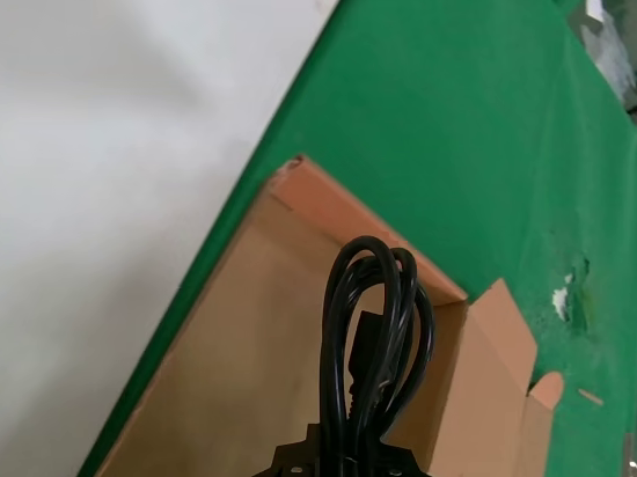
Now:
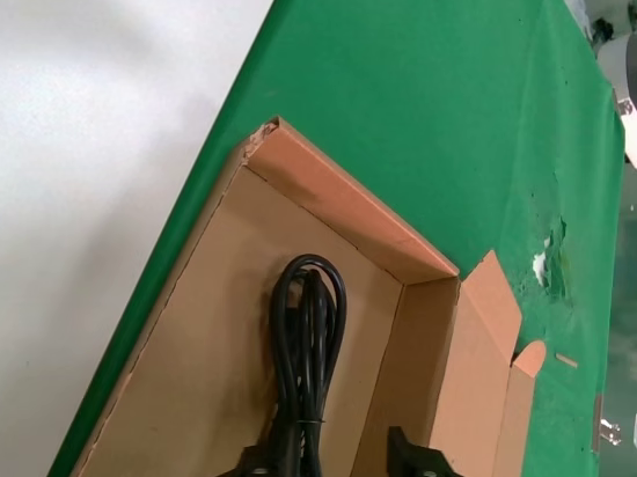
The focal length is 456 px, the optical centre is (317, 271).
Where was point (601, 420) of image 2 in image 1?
[631, 463]
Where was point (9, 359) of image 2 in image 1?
[71, 343]
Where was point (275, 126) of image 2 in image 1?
[298, 162]
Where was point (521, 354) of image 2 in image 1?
[538, 385]
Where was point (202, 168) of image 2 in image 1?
[236, 196]
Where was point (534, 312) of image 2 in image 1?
[554, 344]
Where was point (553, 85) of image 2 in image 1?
[575, 129]
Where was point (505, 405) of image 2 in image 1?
[521, 434]
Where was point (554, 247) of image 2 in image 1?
[576, 283]
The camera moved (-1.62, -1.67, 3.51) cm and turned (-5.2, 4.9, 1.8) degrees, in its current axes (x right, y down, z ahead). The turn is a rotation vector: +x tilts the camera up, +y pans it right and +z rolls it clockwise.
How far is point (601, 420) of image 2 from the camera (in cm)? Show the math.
In image 1: (631, 463)
Lens distortion: small
With the camera's turn undone = (631, 463) rotated by (5.2, -4.9, -1.8) degrees = (573, 399)
Shift in x = 573 - 601 = -28 px
Pixels from centre = 573 - 317 = 256 px
Depth = (focal length * move right - pixels from centre * move ahead) / shift = (456 * (-1.62) - 256 * 3.51) / (-28) = (-738.72 - 898.56) / (-28) = -1637.28 / (-28) = 58.5 cm
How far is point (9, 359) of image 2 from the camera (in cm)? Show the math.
In image 1: (71, 343)
Lens distortion: small
With the camera's turn undone = (71, 343) rotated by (5.2, -4.9, -1.8) degrees = (23, 312)
Shift in y = 312 - 359 = -47 px
Pixels from centre = 312 - 271 = 41 px
Depth = (focal length * move down - pixels from centre * move ahead) / shift = (456 * (-1.67) - 41 * 3.51) / (-47) = (-761.52 - 143.91) / (-47) = -905.43 / (-47) = 19.3 cm
